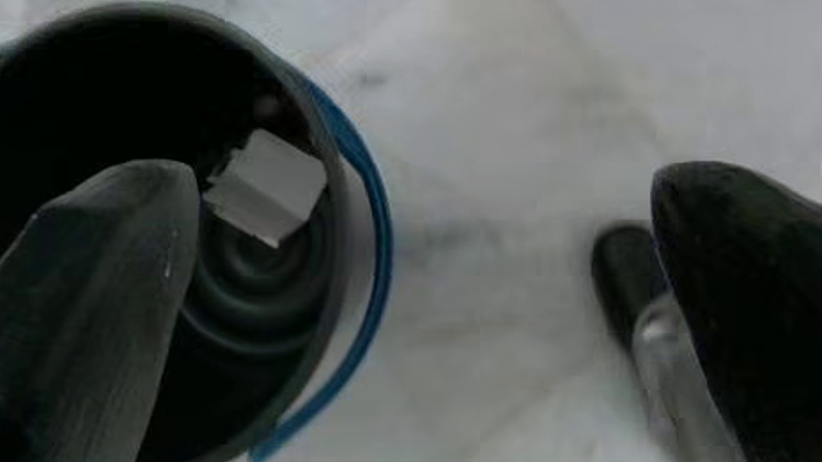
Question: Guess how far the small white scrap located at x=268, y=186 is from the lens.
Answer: It's about 695 millimeters away.

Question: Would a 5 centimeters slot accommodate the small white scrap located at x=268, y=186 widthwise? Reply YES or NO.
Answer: NO

